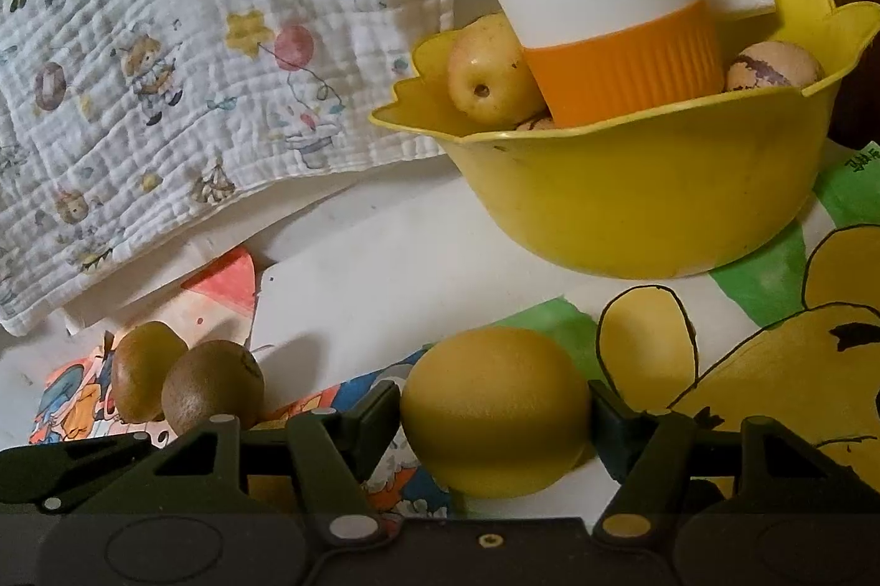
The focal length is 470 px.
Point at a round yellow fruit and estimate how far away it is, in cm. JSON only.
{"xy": [492, 394], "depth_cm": 11.3}
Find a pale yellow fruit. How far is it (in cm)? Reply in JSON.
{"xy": [486, 76], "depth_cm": 19.5}
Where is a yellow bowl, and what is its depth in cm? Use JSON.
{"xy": [642, 201], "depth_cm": 13.5}
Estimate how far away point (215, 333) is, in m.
0.29
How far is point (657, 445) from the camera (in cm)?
8.0
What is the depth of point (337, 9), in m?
0.21
